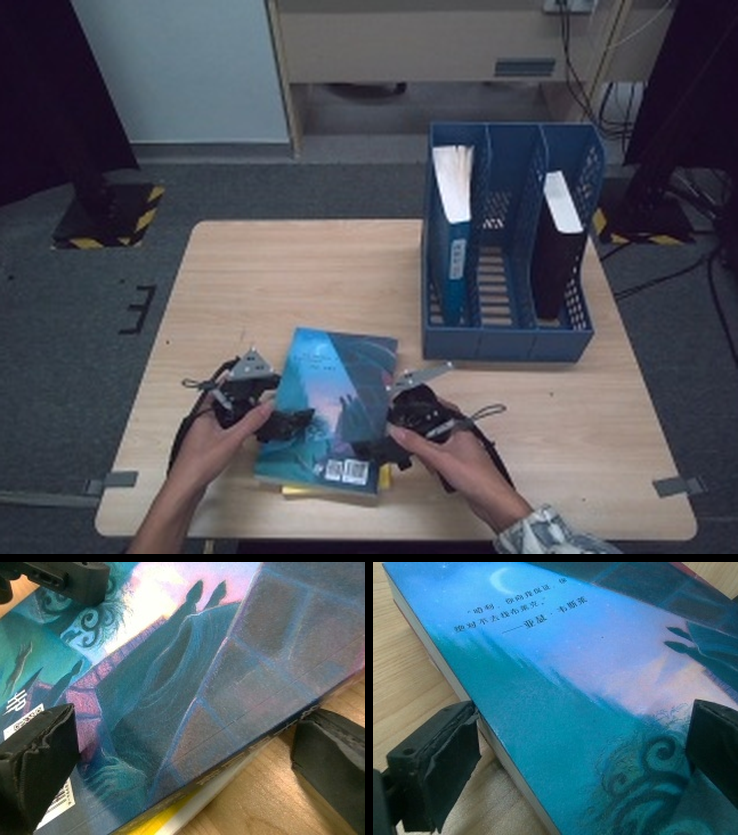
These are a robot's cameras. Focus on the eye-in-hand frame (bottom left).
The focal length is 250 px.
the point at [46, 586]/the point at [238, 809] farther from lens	The point at [46, 586]
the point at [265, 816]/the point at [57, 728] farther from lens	The point at [265, 816]
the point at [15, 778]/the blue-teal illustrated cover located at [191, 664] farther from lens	The blue-teal illustrated cover located at [191, 664]
